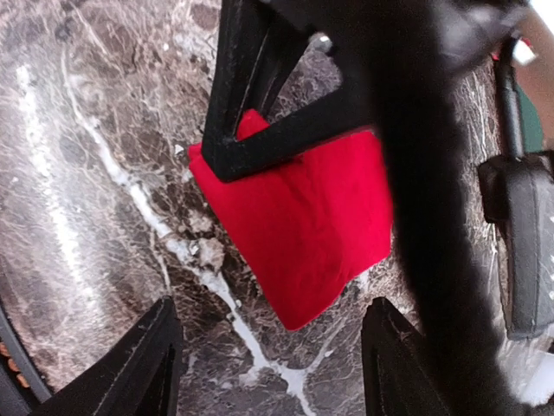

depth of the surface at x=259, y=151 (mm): 90
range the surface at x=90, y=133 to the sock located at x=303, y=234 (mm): 94
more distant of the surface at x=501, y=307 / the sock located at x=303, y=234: surface at x=501, y=307
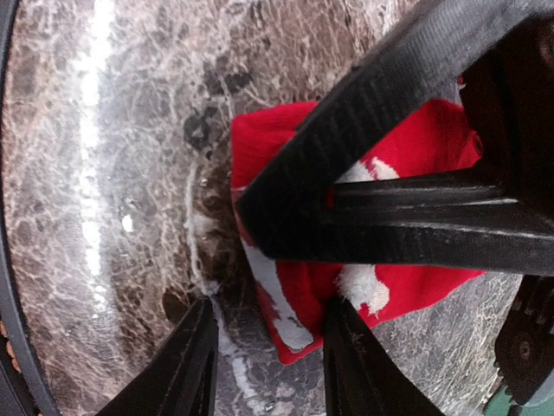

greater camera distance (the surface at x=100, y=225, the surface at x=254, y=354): surface at x=254, y=354
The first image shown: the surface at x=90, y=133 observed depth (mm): 102
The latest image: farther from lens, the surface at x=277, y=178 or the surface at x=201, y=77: surface at x=201, y=77
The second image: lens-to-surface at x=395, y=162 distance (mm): 88
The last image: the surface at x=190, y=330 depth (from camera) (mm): 61
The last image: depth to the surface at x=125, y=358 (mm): 86
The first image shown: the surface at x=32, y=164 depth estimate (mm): 92
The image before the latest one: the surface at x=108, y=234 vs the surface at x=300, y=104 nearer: surface at x=108, y=234
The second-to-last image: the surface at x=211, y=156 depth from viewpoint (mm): 103
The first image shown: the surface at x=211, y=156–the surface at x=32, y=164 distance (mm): 75
